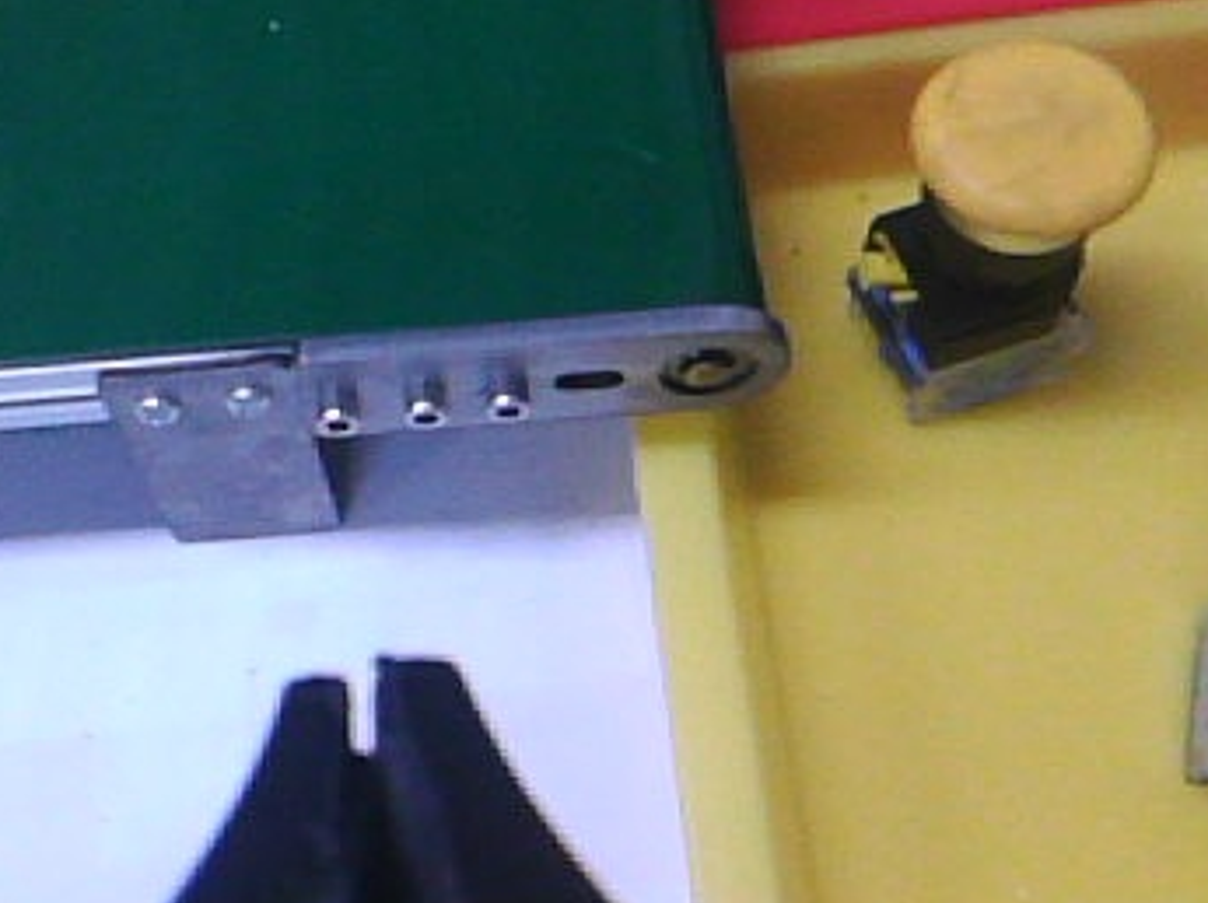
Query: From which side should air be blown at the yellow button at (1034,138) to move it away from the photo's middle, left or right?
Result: left
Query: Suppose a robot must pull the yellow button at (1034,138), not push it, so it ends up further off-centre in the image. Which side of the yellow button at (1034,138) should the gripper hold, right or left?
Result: right
